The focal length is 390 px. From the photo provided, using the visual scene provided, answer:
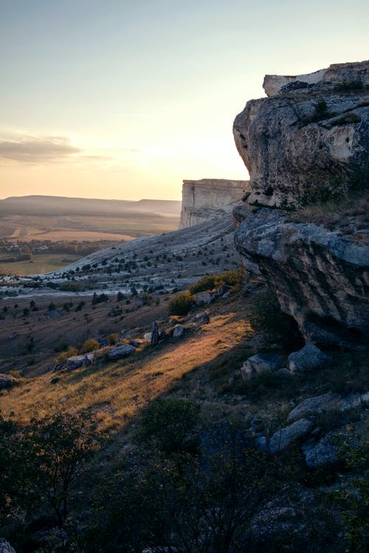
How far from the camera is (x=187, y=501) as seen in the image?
639 cm

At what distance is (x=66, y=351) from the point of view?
2986 centimetres

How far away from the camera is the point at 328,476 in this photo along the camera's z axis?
298 inches

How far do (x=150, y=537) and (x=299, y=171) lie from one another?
40.9 feet

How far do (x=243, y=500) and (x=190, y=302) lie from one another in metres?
22.8

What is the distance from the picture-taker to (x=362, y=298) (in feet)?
35.9

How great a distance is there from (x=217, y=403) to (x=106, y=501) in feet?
20.4

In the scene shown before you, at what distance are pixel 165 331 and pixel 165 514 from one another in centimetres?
1823

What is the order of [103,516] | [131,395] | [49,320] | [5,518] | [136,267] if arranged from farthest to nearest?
[136,267], [49,320], [131,395], [5,518], [103,516]

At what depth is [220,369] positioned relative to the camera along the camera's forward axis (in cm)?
1554

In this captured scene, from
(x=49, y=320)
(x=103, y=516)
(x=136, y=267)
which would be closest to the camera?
(x=103, y=516)

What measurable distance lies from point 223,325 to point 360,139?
1255 cm

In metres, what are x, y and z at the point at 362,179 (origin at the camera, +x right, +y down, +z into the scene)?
(5.55, -3.02, 12.23)

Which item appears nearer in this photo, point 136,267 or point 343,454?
point 343,454

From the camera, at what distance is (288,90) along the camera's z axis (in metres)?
19.4

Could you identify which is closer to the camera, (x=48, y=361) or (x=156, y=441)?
(x=156, y=441)

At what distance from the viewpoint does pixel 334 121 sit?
43.4 feet

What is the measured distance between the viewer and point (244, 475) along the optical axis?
666 centimetres

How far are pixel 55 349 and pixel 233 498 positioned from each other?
1028 inches

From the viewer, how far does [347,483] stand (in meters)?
7.04

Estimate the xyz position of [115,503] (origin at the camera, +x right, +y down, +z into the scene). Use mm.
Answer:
(-1161, 3819, 6613)

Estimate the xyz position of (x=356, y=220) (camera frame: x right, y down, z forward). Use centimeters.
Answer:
(489, -159, 1120)

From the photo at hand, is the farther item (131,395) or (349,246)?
(131,395)
